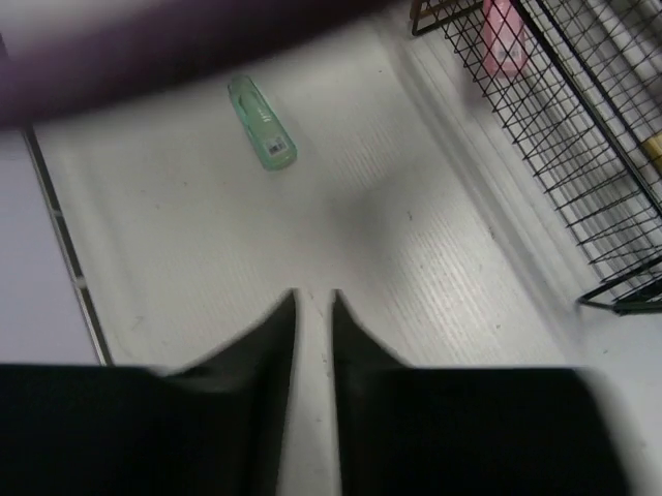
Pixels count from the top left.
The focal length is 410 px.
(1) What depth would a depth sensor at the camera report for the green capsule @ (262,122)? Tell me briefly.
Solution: Approximately 313 millimeters.
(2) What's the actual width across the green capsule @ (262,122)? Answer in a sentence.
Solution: I'd estimate 28 millimeters.
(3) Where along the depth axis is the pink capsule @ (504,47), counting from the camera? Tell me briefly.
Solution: Depth: 292 millimeters.
